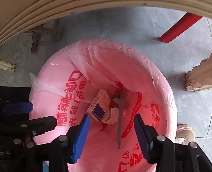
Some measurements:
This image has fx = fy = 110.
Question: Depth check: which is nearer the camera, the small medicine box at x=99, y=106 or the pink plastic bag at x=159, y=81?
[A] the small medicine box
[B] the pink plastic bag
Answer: B

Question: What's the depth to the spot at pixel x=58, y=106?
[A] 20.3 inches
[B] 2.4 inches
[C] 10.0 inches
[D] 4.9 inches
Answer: C

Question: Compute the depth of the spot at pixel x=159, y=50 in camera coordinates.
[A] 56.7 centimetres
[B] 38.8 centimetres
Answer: B

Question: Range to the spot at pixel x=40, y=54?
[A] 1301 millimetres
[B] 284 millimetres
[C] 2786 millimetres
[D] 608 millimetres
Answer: D

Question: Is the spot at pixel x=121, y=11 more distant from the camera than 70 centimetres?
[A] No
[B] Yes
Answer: A

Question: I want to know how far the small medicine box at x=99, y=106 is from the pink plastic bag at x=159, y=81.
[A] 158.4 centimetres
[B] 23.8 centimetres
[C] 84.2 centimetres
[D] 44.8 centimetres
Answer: B

